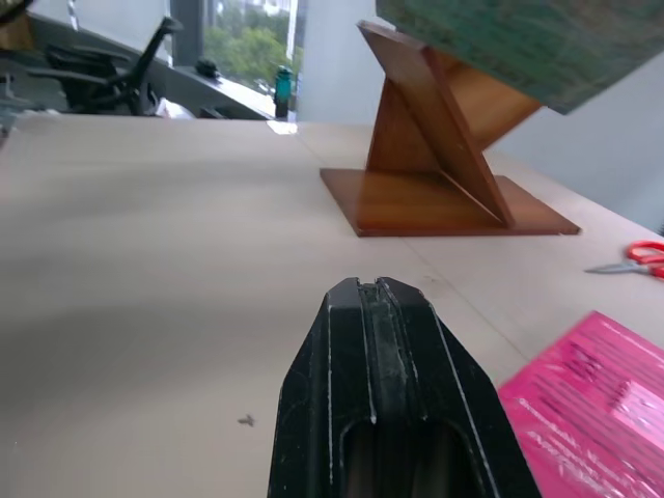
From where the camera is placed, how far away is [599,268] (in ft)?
1.430

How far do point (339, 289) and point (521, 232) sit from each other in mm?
453

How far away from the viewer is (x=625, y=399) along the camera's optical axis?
9.63 inches

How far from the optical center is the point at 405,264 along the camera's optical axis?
382mm

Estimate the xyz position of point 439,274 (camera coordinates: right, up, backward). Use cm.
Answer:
(10.3, -2.3, -37.5)

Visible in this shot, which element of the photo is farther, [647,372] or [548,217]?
[548,217]

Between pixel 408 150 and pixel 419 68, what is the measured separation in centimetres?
16.5

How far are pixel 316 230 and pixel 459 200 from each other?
203 mm

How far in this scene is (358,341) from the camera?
6.7cm

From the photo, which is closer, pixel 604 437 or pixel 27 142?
pixel 604 437

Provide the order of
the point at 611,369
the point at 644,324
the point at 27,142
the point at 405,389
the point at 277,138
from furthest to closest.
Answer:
1. the point at 277,138
2. the point at 27,142
3. the point at 644,324
4. the point at 611,369
5. the point at 405,389

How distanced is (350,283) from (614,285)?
17.27 inches

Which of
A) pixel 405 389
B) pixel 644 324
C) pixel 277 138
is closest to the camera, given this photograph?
pixel 405 389

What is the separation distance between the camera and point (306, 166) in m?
0.551

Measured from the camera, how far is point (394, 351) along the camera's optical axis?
6.7 centimetres

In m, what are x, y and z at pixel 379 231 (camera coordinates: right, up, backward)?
(0.053, 0.017, -0.413)

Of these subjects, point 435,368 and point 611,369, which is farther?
point 611,369

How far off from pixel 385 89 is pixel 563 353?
34.8 centimetres

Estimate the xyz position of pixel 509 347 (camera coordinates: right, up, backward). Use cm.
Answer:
(13.7, -7.4, -30.6)

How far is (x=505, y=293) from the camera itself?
366 mm

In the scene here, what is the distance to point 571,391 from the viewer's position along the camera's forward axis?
0.243 meters

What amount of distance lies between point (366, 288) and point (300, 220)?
0.345 metres

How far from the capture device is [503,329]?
1.056ft
